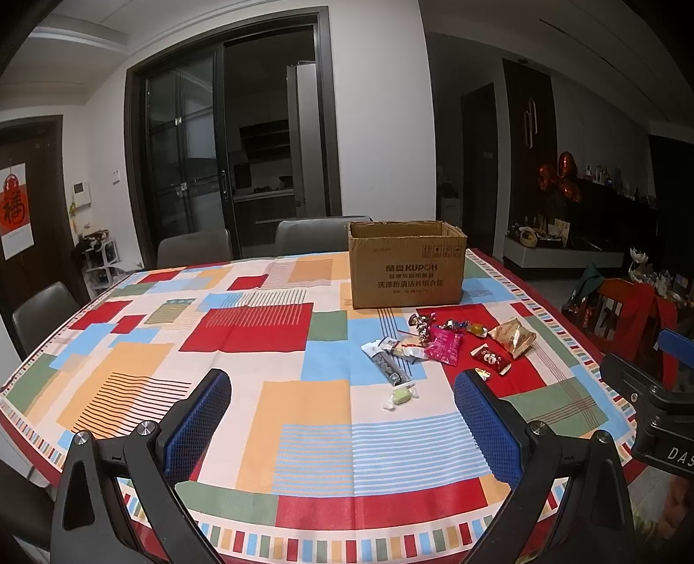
the depth at pixel (398, 472)?
23.1 cm
Need depth of pixel (467, 270) from the camera.
72.6 cm
Which is further into the scene, pixel (343, 371) or pixel (400, 77)?
pixel (400, 77)
How far back from the lens is pixel (327, 375)?
38.1 cm
farther from camera: pixel (452, 88) or pixel (558, 207)?
pixel (452, 88)
